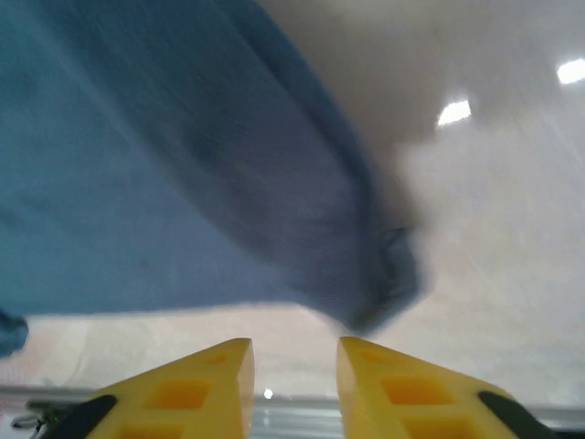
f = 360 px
For the fingertips to be even with the blue cloth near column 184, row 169, the arm must advance 6 centimetres.
For the fingers to line up with the blue cloth, the hand should shift 4 centimetres to the left.
